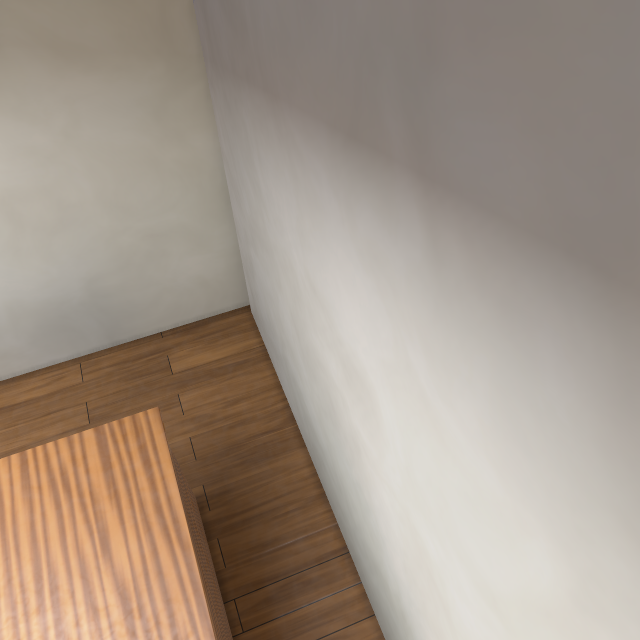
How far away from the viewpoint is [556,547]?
71.9 cm

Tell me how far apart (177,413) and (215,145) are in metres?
1.304

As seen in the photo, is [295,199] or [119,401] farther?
[119,401]

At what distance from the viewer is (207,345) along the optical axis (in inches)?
125.51

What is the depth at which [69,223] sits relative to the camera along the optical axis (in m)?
2.540

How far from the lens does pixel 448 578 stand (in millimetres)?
1202

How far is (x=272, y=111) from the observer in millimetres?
1418

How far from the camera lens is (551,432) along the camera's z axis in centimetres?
64.8

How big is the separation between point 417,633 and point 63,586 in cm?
102.9

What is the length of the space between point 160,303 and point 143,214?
23.31 inches

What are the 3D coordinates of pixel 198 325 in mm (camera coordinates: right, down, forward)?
(-674, 31, 3276)

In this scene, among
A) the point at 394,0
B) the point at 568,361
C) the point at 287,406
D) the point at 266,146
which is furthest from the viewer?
the point at 287,406

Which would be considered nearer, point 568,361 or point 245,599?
point 568,361

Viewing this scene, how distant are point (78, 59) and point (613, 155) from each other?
210.1cm

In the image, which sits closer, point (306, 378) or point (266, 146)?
point (266, 146)

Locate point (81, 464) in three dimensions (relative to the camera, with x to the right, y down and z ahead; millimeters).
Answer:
(-790, 479, 1956)

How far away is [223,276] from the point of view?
10.221 ft

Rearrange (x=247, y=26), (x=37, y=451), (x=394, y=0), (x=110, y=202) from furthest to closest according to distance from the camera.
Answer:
(x=110, y=202)
(x=37, y=451)
(x=247, y=26)
(x=394, y=0)

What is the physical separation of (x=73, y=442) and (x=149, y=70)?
1.370m

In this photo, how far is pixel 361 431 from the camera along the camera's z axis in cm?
155.8

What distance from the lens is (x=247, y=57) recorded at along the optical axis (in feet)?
4.908

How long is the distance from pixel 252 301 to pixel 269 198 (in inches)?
53.66

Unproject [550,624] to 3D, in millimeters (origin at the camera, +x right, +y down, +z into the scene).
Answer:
(313, 414, 802)
